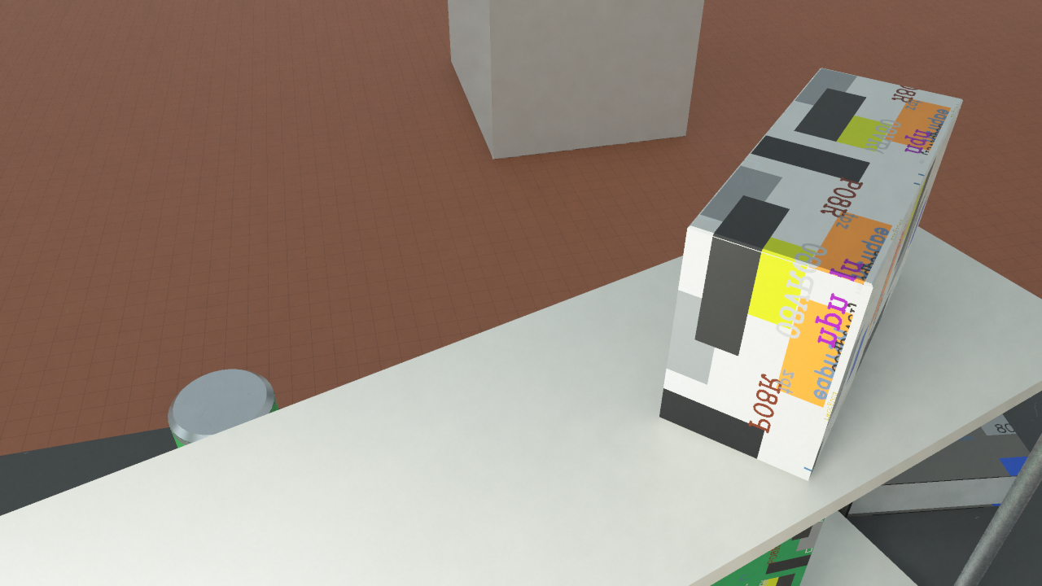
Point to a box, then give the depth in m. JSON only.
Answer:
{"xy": [801, 265], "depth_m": 0.276}

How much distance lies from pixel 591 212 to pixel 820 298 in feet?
6.43

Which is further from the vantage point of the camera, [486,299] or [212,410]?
[486,299]

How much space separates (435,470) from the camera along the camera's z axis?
332 mm

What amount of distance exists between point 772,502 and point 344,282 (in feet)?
5.74

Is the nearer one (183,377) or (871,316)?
(871,316)

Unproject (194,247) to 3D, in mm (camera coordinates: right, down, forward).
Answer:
(-818, -113, 2099)

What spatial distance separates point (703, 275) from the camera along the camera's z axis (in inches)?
11.82

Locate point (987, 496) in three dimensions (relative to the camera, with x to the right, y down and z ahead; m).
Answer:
(0.342, 0.149, 0.613)

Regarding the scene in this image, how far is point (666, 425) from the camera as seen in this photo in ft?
1.15

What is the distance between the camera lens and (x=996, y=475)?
0.60 meters

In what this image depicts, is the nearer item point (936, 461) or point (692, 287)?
point (692, 287)

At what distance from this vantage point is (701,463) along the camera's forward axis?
1.098 feet

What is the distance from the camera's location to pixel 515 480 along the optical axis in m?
0.33

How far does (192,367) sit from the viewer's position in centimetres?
176.3

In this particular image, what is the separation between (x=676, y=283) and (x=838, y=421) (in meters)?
0.11

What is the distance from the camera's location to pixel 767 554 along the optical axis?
0.42 m

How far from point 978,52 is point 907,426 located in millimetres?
3219
